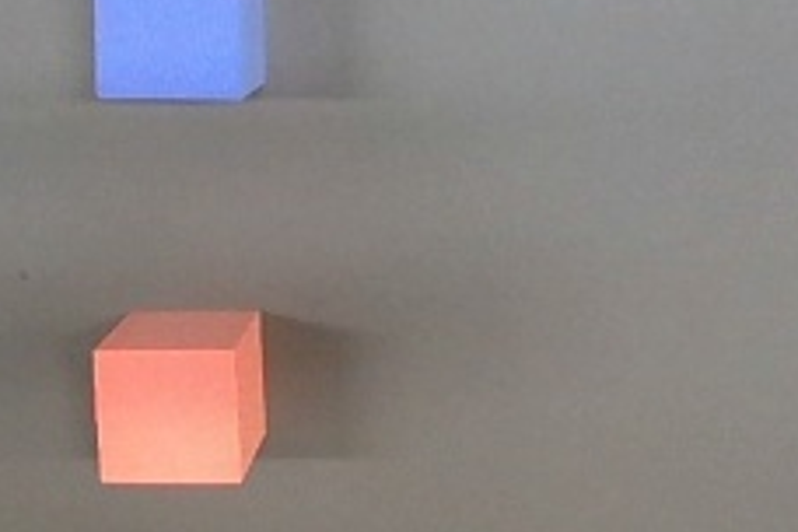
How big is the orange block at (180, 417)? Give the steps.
True size ≈ 7.4 cm
Opposite edges: (180, 313), (180, 481)
Size in pixels = 481 - 313 = 168 px
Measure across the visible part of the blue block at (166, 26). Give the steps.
True size ≈ 6.8 cm
Opposite edges: (96, 26), (264, 26)
Size in pixels = 264 - 96 = 168 px
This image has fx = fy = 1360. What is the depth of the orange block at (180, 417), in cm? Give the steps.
Distance from the camera = focal length × true size / size in pixels = 1360 × 7.4 / 168 = 59.9 cm
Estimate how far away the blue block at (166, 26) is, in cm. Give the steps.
Distance from the camera = focal length × true size / size in pixels = 1360 × 6.8 / 168 = 55.0 cm
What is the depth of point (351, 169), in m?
0.621
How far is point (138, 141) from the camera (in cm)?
62.4
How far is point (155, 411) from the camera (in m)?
0.578
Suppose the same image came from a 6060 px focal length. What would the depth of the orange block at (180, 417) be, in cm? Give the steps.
Distance from the camera = focal length × true size / size in pixels = 6060 × 7.4 / 168 = 266.9 cm
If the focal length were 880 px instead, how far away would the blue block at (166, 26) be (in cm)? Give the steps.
Distance from the camera = focal length × true size / size in pixels = 880 × 6.8 / 168 = 35.6 cm
